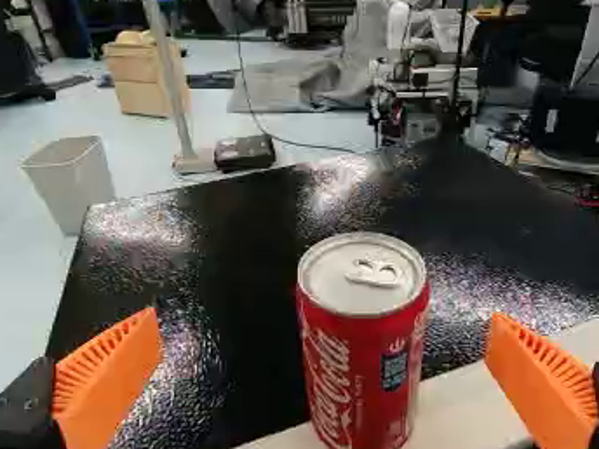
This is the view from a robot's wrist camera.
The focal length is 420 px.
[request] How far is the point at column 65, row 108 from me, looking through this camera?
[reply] 4.07 m
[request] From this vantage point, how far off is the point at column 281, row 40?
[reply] 6.18 m
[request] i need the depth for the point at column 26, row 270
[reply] 1.80 m
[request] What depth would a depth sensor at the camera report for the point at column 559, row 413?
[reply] 0.12 m
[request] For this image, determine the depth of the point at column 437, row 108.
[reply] 2.25 m
